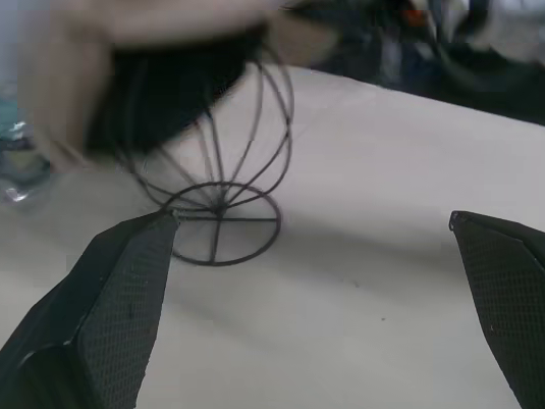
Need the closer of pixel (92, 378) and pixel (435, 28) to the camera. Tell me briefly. Pixel (92, 378), by the look of it.
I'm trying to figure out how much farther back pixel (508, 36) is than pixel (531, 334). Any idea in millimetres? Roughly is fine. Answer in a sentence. Pixel (508, 36) sits 182 millimetres further back.
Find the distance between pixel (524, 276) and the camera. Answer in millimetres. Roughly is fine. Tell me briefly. 72 millimetres or so.
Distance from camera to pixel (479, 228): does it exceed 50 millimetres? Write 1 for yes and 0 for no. 1
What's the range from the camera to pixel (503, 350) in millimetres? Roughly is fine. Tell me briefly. Maybe 80 millimetres.
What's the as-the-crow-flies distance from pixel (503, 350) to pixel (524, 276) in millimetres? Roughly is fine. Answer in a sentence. I'd say 17 millimetres.
